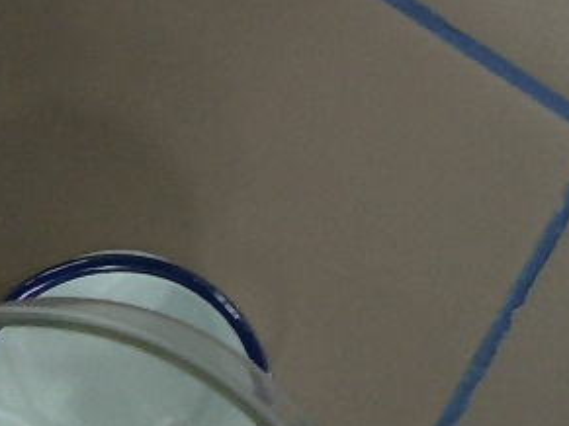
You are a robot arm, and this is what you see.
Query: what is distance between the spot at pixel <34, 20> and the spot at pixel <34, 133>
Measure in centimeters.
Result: approx. 5.0 centimetres
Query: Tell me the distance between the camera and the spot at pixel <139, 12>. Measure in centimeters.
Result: approx. 40.0 centimetres
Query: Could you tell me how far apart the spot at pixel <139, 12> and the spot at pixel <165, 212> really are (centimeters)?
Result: approx. 8.9 centimetres
